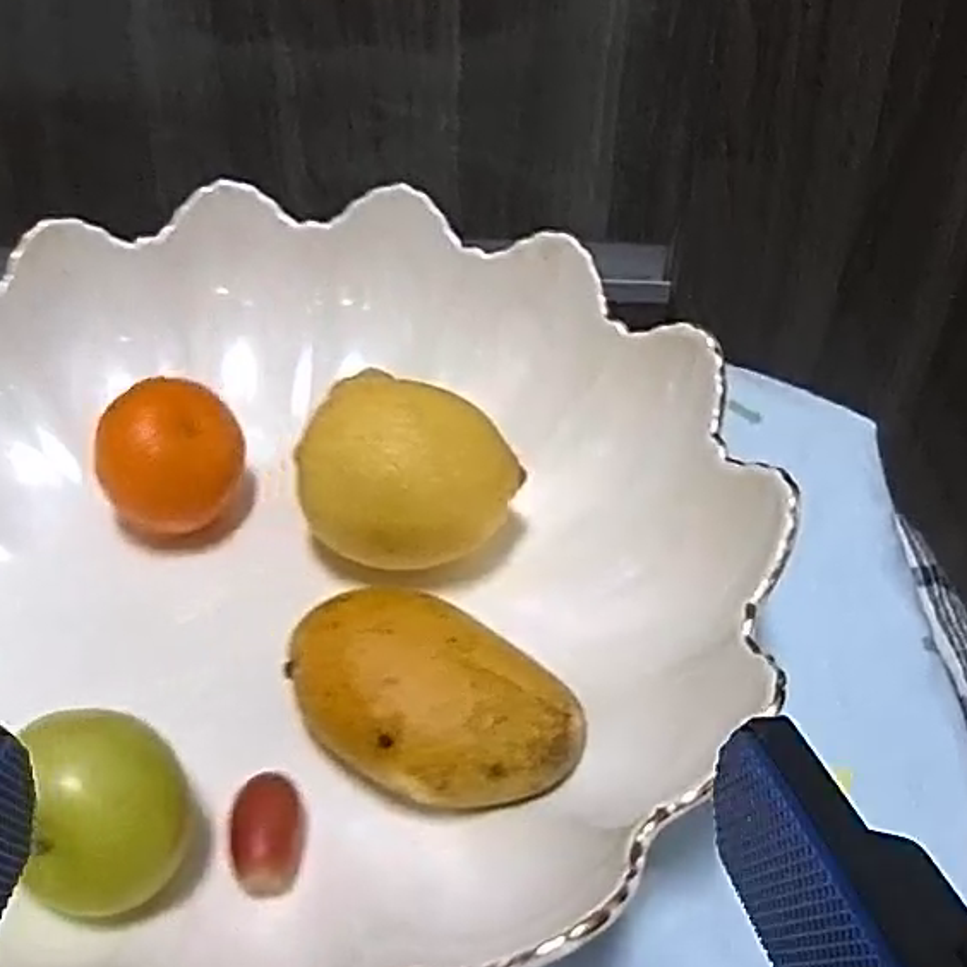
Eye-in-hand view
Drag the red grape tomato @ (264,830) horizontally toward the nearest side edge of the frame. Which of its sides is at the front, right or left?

left

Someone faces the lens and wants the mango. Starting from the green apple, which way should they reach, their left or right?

left

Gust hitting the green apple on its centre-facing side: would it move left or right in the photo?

left

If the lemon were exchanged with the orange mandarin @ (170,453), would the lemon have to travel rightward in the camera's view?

no

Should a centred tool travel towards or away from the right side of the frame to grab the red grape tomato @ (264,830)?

away from

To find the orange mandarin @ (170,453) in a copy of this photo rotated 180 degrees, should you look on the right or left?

right

